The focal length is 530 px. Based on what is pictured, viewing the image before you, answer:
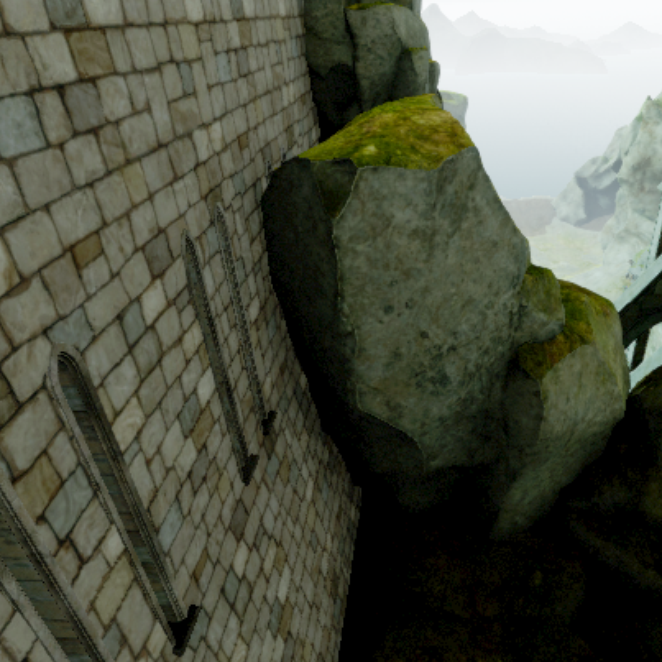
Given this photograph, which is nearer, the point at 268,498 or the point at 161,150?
the point at 161,150

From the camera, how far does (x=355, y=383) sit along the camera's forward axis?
772 centimetres

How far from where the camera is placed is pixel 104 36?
4.53m

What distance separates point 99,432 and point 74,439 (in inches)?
13.2

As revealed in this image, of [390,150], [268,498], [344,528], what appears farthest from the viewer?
[344,528]

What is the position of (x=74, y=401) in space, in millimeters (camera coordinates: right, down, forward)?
(-1946, 540, 4389)

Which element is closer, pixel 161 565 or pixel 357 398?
pixel 161 565

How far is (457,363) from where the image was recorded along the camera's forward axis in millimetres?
8109

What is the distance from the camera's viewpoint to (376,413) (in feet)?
26.5

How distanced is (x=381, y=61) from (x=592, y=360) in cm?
731

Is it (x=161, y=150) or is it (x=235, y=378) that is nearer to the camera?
(x=161, y=150)

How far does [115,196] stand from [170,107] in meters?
1.45

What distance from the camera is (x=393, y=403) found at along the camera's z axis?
8.07 meters

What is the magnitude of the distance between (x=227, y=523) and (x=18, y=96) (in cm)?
533

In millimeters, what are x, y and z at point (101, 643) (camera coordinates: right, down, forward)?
(-1795, 2493, 4548)

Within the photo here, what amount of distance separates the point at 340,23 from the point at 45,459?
10.1 metres

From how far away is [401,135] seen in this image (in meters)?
6.61

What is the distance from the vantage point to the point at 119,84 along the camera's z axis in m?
4.73

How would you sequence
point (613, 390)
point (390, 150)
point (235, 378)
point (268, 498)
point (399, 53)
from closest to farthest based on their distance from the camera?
point (390, 150) → point (235, 378) → point (268, 498) → point (613, 390) → point (399, 53)

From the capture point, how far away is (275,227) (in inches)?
318

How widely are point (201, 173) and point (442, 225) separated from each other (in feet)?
10.0

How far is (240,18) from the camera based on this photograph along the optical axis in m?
7.47

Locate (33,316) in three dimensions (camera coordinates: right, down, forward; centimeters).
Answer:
(-196, -11, 382)
